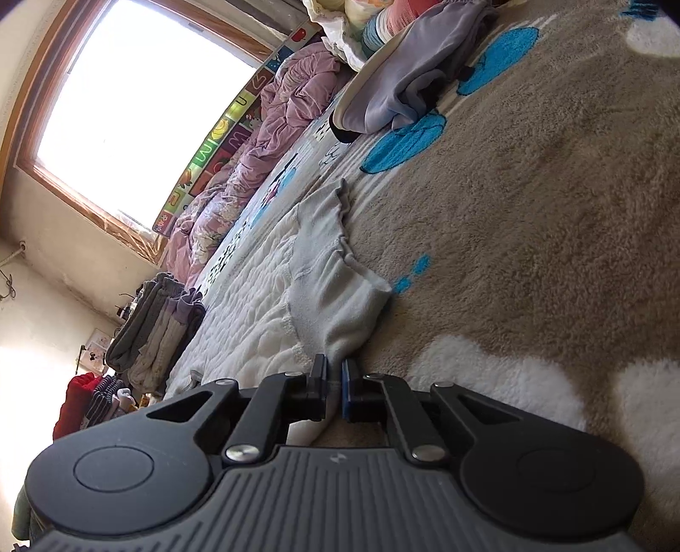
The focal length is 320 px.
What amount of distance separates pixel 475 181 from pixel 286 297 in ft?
0.489

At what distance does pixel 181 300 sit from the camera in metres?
0.589

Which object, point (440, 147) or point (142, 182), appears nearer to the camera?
point (440, 147)

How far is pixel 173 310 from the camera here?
59.2 centimetres

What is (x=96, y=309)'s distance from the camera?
202.0 centimetres

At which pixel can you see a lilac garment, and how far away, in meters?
(408, 80), 0.228 meters

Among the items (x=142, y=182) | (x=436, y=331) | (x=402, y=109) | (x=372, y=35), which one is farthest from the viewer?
(x=142, y=182)

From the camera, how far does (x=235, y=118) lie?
4.907 feet

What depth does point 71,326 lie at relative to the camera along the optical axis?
1737 millimetres

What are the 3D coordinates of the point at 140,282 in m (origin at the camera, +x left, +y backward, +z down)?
(1.398, -1.957, -0.031)

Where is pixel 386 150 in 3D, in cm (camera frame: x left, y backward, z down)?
(-4.6, -26.2, -12.2)

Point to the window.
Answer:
[139, 102]

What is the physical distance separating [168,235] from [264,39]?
1307 mm

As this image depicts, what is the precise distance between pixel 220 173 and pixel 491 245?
172.7 centimetres

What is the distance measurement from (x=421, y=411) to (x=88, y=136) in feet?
7.729

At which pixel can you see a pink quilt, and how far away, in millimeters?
(271, 127), 1335 millimeters

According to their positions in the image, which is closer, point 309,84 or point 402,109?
point 402,109

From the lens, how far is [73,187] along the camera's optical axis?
5.134 ft

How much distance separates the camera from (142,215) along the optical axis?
1.794 meters

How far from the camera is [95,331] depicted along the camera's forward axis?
1.892 meters
